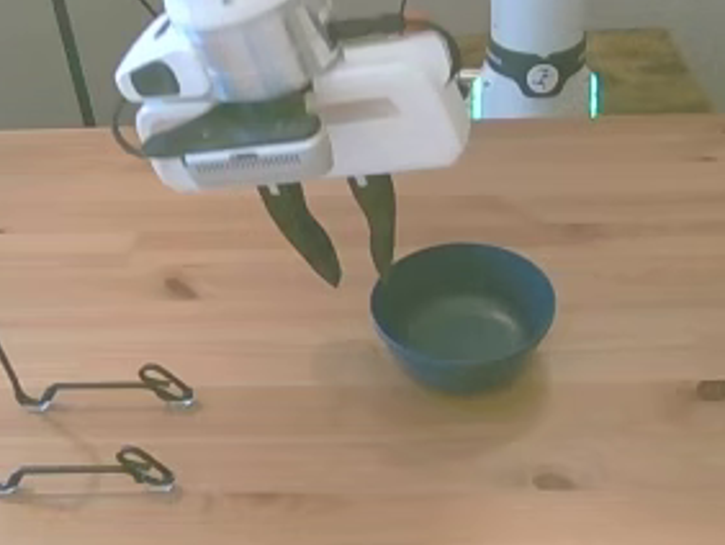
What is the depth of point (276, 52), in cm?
53.6
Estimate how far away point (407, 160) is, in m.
0.590
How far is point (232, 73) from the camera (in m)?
0.542
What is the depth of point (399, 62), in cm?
54.8
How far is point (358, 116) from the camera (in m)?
0.578
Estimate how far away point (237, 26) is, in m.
0.524
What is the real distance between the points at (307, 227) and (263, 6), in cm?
18.1
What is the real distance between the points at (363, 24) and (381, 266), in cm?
18.0
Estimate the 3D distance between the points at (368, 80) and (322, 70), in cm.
2.8
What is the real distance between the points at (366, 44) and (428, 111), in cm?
5.1
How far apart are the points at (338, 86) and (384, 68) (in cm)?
3.1
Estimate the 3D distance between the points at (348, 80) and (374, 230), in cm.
12.1
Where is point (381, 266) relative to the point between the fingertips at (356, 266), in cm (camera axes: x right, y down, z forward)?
1.8, -0.2, -2.2
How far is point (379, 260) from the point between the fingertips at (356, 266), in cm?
3.0
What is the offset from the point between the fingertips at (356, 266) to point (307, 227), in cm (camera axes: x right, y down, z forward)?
-3.1, -2.7, -3.0
